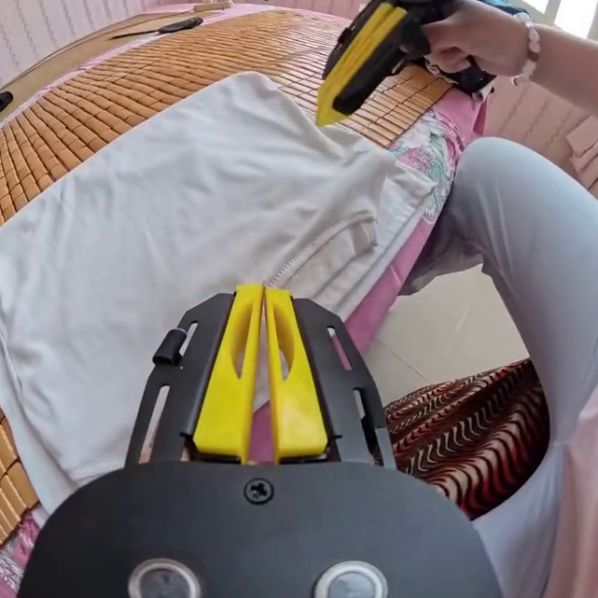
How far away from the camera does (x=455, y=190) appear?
0.317 m

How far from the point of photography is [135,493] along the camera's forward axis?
0.041 m

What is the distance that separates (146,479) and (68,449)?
14.1 cm

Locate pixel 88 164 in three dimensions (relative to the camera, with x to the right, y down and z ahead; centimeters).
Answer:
(-24.2, -15.6, 21.7)

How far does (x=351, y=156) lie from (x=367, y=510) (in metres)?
0.289

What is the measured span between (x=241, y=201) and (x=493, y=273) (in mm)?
313

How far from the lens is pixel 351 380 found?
8.0 centimetres

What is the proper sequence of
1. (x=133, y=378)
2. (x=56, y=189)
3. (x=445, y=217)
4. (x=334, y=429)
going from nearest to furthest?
(x=334, y=429) < (x=133, y=378) < (x=56, y=189) < (x=445, y=217)

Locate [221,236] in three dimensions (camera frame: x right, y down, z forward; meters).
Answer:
(-0.061, -0.049, 0.197)

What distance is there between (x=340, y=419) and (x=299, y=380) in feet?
0.059

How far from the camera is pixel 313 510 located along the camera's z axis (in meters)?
0.045

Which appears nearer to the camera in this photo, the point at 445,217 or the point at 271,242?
the point at 271,242

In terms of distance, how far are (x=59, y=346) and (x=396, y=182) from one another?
13.63 inches

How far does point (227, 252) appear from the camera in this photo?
19.4cm

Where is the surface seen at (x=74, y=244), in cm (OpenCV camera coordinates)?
(-19.8, -4.6, 17.5)

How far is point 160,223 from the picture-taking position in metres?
0.193

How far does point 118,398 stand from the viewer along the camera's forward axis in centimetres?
13.8

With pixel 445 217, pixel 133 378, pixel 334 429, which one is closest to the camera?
pixel 334 429

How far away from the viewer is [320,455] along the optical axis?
64 millimetres

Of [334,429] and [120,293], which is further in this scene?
[120,293]

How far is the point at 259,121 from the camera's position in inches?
10.17

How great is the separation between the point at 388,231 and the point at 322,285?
8.9cm

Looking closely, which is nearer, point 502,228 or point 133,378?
point 133,378
